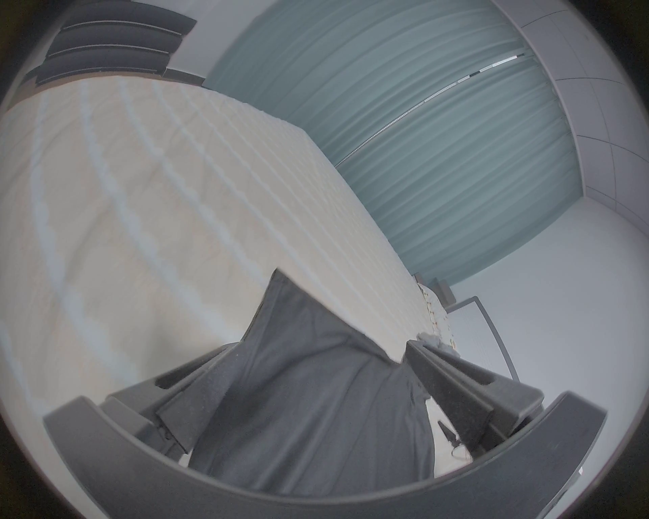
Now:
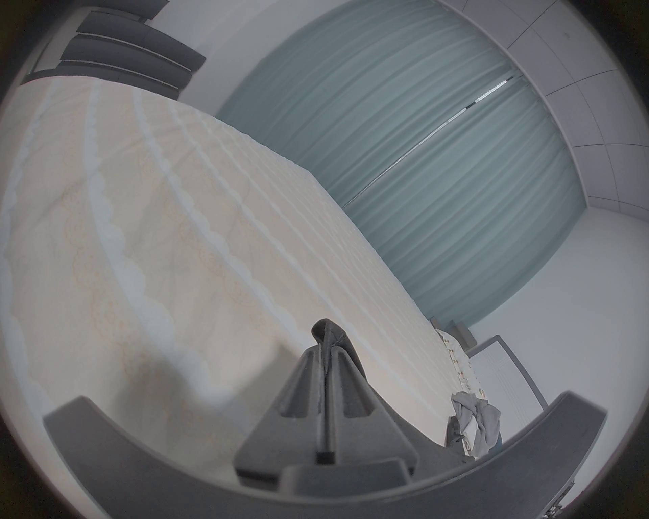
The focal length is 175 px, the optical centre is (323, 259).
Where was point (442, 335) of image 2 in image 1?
[423, 288]
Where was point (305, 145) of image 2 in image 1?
[301, 102]
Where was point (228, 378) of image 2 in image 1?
[253, 257]
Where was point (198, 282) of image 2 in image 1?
[236, 216]
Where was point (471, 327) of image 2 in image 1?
[452, 286]
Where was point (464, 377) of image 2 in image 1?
[437, 327]
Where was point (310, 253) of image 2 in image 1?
[298, 203]
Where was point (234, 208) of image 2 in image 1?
[247, 174]
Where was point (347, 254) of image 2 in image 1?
[331, 206]
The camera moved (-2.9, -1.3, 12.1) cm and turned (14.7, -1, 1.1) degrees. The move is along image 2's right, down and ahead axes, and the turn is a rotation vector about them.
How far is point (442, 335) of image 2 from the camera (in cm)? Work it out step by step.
Match in image 1: (423, 288)
Lens distortion: too large to triangulate
Estimated depth ~ 112.8 cm
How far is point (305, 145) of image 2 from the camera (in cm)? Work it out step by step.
Match in image 1: (301, 102)
Lens distortion: too large to triangulate
Estimated depth ~ 122.8 cm
